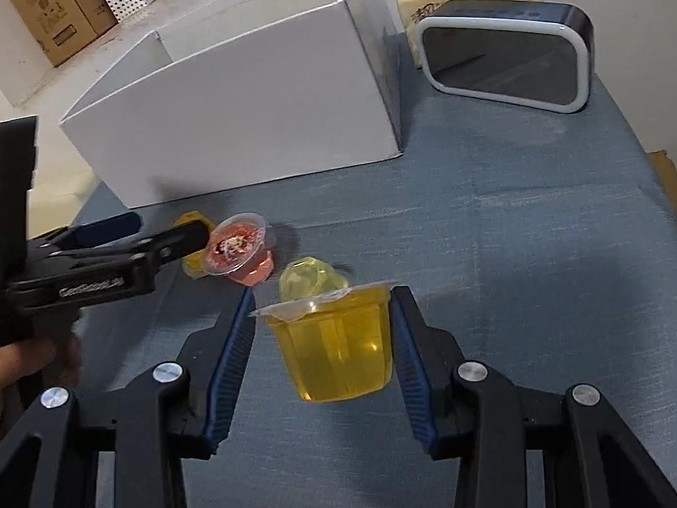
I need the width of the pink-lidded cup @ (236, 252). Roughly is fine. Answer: Around 4 centimetres, I'd say.
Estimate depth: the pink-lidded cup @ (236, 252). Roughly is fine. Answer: Estimated at 23 centimetres.
